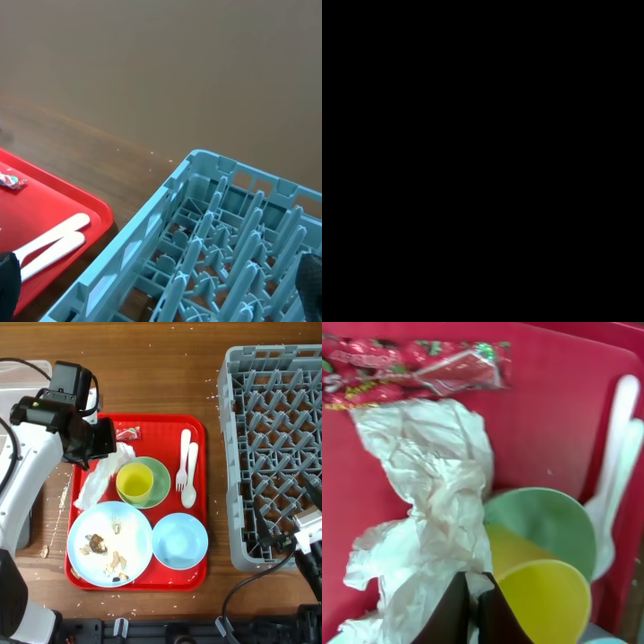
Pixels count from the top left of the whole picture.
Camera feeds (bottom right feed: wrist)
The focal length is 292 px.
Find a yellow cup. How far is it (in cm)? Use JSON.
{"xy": [548, 599], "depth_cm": 18.5}
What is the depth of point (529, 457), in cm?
23.4
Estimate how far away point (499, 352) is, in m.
0.208
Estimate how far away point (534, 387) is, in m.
0.222
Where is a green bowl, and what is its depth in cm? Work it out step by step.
Position in the image: (548, 523)
Endpoints: (501, 494), (595, 548)
Apparent span = √((595 − 501)² + (548 − 494)²) = 108 px
Actual span ≈ 8.2 cm
Distance = focal length × actual span / apparent span = 292 × 8.2 / 108 = 22.2 cm
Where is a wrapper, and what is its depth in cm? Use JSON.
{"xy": [395, 371], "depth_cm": 19.0}
